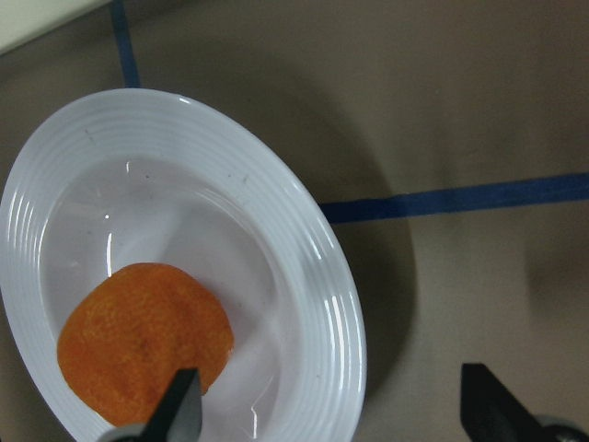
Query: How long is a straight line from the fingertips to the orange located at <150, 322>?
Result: ~7.6 centimeters
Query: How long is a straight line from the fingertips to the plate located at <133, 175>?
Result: ~13.1 centimeters
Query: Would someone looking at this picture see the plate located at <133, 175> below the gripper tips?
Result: no
